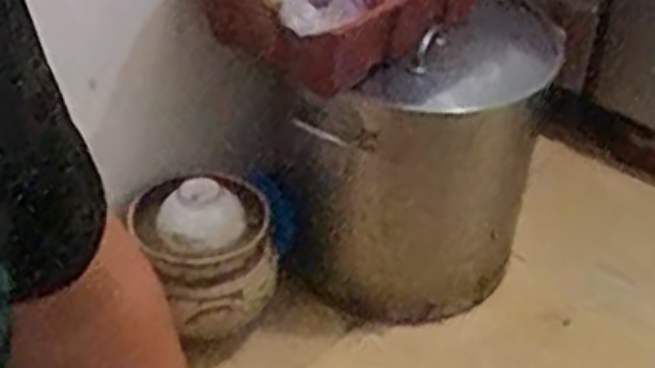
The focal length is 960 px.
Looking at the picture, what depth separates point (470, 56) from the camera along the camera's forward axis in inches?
62.19

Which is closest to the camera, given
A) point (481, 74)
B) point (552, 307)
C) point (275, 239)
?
point (481, 74)

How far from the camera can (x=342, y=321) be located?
1.78 meters

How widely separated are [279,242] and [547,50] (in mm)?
587

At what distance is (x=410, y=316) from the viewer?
1.82 m

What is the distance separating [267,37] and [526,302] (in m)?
0.82

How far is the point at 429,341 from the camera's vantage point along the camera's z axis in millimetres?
1787

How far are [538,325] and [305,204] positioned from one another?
21.65 inches

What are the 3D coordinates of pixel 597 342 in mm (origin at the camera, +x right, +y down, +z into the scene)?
(524, 310, 1828)

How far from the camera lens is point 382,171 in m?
1.62

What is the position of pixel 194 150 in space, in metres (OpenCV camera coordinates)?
(-0.222, -0.058, 1.646)

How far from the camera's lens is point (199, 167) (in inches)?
65.32

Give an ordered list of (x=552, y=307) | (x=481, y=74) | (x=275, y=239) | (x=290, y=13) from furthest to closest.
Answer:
1. (x=552, y=307)
2. (x=275, y=239)
3. (x=481, y=74)
4. (x=290, y=13)

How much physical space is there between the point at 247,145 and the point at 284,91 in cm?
15.1

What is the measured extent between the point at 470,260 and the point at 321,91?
19.54 inches

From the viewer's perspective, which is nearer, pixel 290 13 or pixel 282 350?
pixel 290 13

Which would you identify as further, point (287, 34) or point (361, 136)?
point (361, 136)

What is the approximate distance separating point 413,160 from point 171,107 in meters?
0.41

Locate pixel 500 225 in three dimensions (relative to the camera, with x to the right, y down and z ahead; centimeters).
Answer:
(32.1, 7.8, 176.4)

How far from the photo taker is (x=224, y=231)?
5.533 ft

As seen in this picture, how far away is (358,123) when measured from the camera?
1563 millimetres

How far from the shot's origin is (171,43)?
5.122 feet

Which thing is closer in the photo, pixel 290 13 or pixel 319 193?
pixel 290 13
